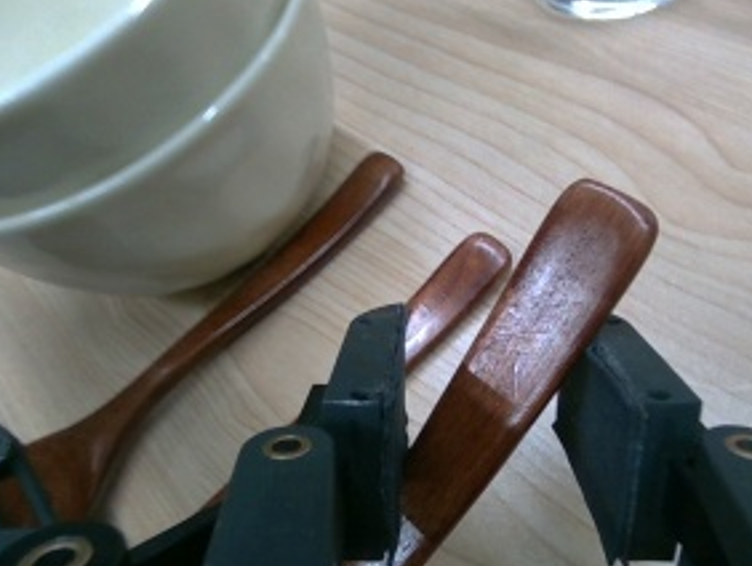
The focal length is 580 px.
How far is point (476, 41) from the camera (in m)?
0.208
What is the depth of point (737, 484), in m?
0.061
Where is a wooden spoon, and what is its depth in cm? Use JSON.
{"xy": [588, 252], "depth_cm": 8.3}
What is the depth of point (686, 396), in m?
0.072
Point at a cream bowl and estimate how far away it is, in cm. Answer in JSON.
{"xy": [153, 230], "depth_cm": 12.8}
